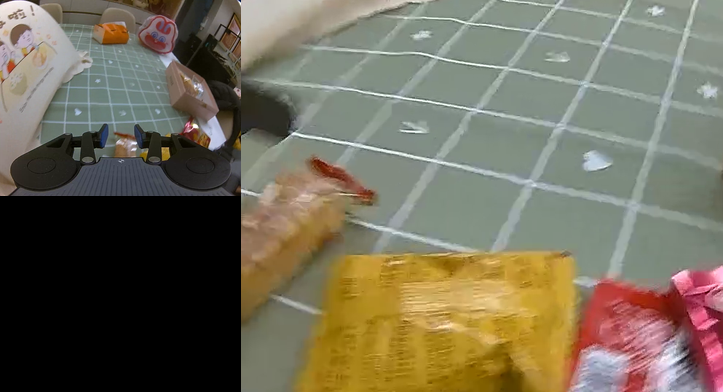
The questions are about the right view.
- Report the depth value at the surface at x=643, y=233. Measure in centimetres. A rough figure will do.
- 23 centimetres
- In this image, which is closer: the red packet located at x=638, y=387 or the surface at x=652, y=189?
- the red packet located at x=638, y=387
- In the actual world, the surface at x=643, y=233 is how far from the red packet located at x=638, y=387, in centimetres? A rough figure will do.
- 8 centimetres
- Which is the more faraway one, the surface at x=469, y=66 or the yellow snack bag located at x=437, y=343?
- the surface at x=469, y=66
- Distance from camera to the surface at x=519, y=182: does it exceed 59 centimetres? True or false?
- false
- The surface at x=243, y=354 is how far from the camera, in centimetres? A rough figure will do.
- 21 centimetres
